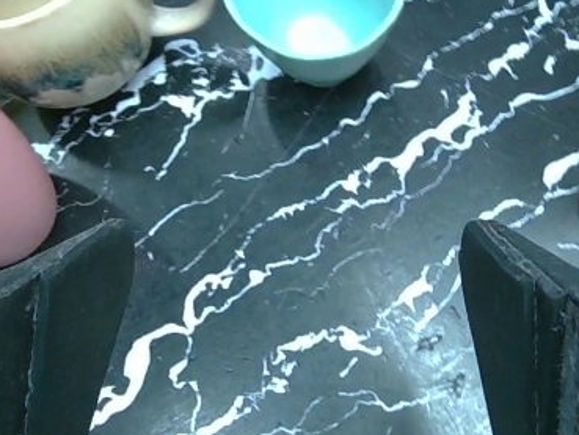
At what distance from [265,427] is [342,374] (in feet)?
0.139

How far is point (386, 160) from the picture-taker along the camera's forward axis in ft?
1.076

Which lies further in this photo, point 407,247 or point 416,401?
point 407,247

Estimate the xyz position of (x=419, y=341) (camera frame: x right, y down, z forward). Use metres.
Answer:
(0.062, 0.059, 0.296)

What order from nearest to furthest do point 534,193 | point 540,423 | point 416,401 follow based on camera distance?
1. point 540,423
2. point 416,401
3. point 534,193

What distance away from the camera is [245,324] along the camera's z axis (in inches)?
12.23

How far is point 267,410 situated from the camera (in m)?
0.296

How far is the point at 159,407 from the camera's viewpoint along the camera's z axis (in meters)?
0.304

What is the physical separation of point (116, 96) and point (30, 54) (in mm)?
77

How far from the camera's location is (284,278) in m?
0.315

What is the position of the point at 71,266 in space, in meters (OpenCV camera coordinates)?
(-0.039, 0.009, 0.115)

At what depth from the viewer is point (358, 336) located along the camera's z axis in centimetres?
30.1

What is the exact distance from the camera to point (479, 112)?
12.97 inches

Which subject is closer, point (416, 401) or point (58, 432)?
point (58, 432)

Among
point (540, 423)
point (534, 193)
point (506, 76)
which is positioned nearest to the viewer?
point (540, 423)

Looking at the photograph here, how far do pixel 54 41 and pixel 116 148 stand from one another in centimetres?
7.8

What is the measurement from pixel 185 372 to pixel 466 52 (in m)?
0.229

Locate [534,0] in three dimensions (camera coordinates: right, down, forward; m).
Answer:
(0.146, -0.128, 0.348)

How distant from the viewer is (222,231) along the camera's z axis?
0.328 m

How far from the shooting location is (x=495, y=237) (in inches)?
4.92

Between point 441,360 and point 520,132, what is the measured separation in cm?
12.8

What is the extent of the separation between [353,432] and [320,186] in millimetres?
122
